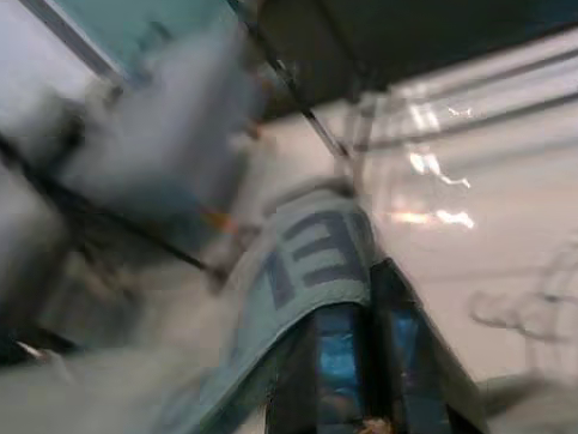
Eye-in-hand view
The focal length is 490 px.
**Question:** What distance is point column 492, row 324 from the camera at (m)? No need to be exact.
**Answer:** 0.80 m.

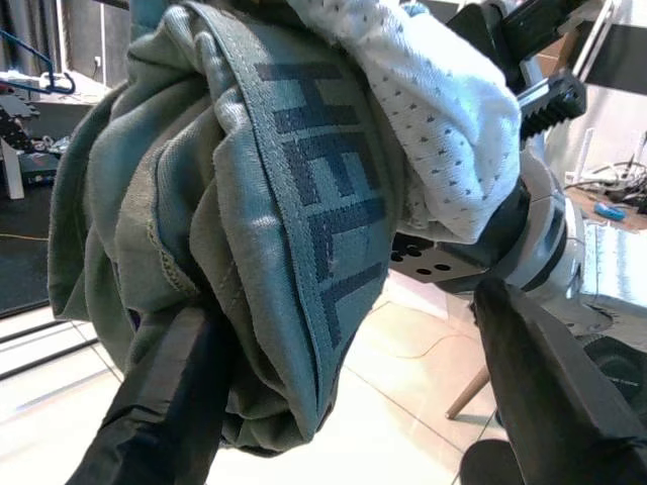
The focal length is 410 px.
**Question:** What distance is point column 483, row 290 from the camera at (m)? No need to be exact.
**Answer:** 0.10 m.

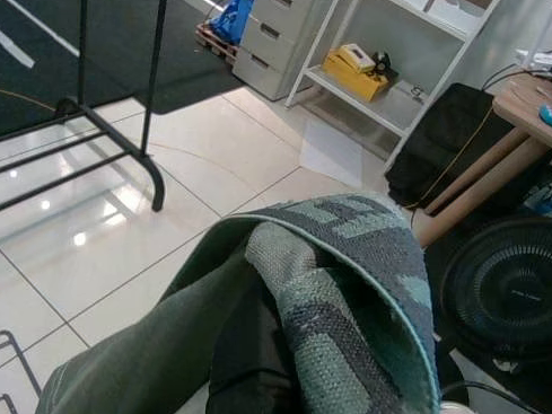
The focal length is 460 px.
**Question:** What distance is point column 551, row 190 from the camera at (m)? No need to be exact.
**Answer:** 1.81 m.

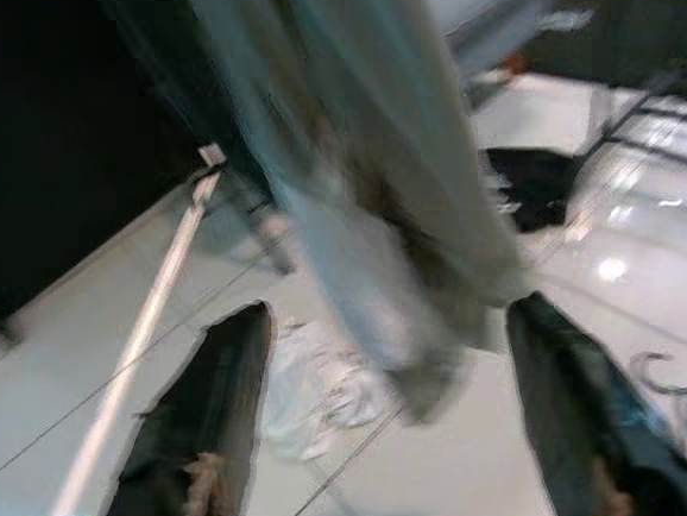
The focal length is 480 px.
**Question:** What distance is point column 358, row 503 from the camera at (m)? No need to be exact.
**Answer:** 0.75 m.

